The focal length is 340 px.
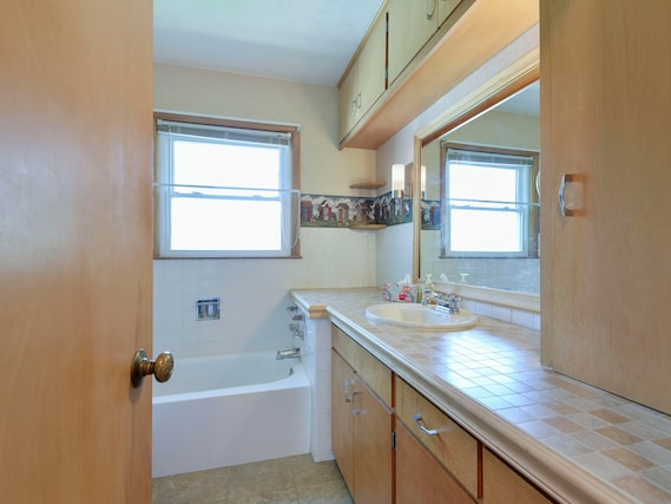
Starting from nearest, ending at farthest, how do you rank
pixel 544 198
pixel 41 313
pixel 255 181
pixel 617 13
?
pixel 41 313 → pixel 617 13 → pixel 544 198 → pixel 255 181

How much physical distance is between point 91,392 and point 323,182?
2229mm

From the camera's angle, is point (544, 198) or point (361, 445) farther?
point (361, 445)

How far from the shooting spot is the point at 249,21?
1.87m

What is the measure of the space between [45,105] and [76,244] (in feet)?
0.53

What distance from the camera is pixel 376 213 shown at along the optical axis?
8.54 feet

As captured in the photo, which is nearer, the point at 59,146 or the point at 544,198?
the point at 59,146

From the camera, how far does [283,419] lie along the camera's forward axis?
6.24ft

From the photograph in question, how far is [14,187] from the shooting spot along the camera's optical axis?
0.34 m

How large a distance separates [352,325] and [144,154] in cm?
91

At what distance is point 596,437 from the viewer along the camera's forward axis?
1.62 ft

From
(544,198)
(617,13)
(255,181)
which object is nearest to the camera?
(617,13)

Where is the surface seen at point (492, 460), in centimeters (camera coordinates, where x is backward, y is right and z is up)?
(-59, 28, -37)

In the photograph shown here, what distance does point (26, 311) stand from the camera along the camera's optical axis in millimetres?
355

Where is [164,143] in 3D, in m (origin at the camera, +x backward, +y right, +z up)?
(-2.34, -1.15, 0.73)

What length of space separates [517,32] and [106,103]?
1273 millimetres

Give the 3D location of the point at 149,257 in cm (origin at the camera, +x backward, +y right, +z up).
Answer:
(-73, -39, -1)

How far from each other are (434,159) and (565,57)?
1.08 m

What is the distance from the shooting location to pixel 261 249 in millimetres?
2525

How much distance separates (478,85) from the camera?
1.41 metres

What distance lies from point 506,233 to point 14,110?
142 cm

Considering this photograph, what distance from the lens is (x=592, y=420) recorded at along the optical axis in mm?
543

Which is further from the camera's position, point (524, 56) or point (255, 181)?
point (255, 181)
